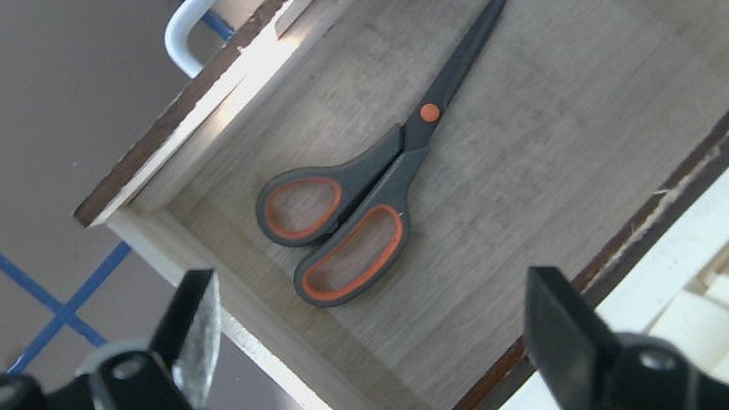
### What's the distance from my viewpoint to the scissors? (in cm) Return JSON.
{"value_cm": 33.0}

